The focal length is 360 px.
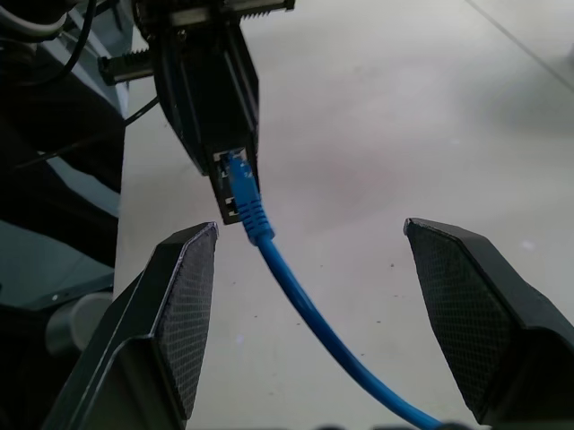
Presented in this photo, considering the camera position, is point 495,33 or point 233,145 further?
point 495,33

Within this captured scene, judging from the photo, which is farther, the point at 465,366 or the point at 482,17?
the point at 482,17

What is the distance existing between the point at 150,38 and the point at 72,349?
40.0 cm

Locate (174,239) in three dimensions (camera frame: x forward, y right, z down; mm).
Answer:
(81, -25, 6)

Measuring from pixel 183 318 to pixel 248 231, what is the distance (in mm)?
33

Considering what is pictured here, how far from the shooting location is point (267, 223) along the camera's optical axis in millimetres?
97

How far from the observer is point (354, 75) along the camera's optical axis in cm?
32.8

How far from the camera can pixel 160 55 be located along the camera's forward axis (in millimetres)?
147

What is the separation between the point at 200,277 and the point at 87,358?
32 mm

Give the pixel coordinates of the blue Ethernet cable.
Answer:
(296, 292)

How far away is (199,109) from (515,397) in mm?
118

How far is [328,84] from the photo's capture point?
32.8 cm

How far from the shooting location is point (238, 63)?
14.1 centimetres

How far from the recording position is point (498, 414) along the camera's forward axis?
0.217 ft

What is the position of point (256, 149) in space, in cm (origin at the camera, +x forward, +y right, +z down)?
(12.5, -0.9, -2.3)

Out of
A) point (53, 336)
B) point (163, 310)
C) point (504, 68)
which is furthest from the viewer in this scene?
point (53, 336)

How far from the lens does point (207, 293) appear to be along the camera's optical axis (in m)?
0.09

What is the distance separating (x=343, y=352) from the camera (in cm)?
9.2
